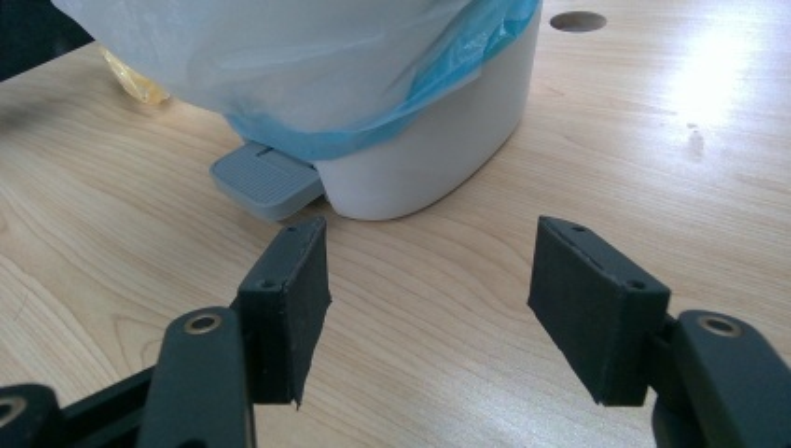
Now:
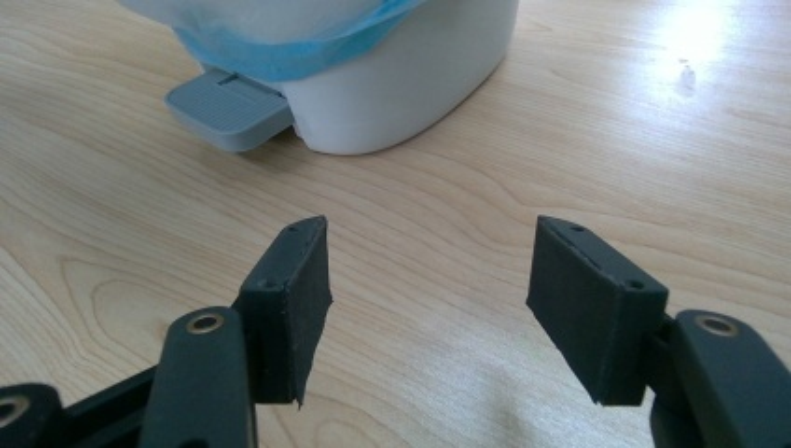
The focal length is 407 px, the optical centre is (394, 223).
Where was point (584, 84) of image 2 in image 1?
[596, 150]
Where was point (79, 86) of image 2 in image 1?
[132, 150]
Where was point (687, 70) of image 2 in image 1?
[696, 135]
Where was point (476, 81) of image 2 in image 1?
[492, 148]
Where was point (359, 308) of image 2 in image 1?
[383, 373]
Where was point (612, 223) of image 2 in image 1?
hidden
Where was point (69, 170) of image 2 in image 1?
[123, 232]
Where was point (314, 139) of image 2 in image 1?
[342, 205]
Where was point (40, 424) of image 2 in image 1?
on the gripper
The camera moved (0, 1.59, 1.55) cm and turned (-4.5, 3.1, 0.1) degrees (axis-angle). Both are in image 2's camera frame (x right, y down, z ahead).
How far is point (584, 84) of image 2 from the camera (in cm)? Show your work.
In image 1: (596, 150)
Lens distortion: small
With the camera's turn undone = (596, 150) rotated by (4.5, -3.1, -0.1) degrees = (572, 118)
Parallax in y = 118 − 84 = 34 px
Pixels from centre = 118 − 223 = -105 px
Depth = (focal length × move down − pixels from centre × move ahead) / parallax = (407 × 1.59 − (-105) × 1.55) / 34 = (647.13 − (-162.75)) / 34 = 809.88 / 34 = 23.8 cm
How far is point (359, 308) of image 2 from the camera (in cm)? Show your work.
In image 1: (383, 373)
Lens distortion: small
With the camera's turn undone = (383, 373) rotated by (4.5, -3.1, -0.1) degrees = (362, 338)
Parallax in y = 338 − 308 = 30 px
Pixels from centre = 338 − 223 = 115 px
Depth = (focal length × move down − pixels from centre × move ahead) / parallax = (407 × 1.59 − 115 × 1.55) / 30 = (647.13 − 178.25) / 30 = 468.88 / 30 = 15.6 cm
